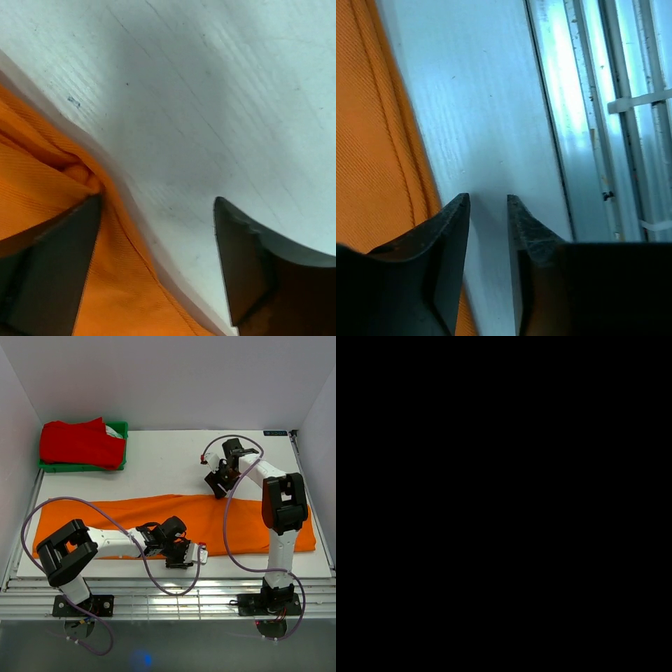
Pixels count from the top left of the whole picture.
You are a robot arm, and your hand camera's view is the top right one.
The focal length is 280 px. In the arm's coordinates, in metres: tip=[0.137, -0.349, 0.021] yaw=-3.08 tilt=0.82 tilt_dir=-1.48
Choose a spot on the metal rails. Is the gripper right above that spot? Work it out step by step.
Metal rails: at (628, 105)
Spot straight below the gripper: (488, 199)
Error right in the picture: about 0.076 m
Error up in the picture: about 0.051 m
Picture right, in the arm's axes = (cos(yaw), sin(yaw)) = (cos(-3.08), sin(-3.08)) = (-0.998, -0.062)
Picture up, in the arm's axes = (-sin(yaw), cos(yaw)) = (0.062, -0.998)
Move = error right * picture right + error up * picture up = 0.076 * (-0.998, -0.062) + 0.051 * (0.062, -0.998) = (-0.073, -0.056) m
New position = tip + move = (0.137, -0.349) + (-0.073, -0.056) = (0.064, -0.405) m
Length of the move = sqrt((-0.073)^2 + (-0.056)^2) = 0.092 m
Lined up (within 0.02 m)? 0.092 >= 0.02, so no
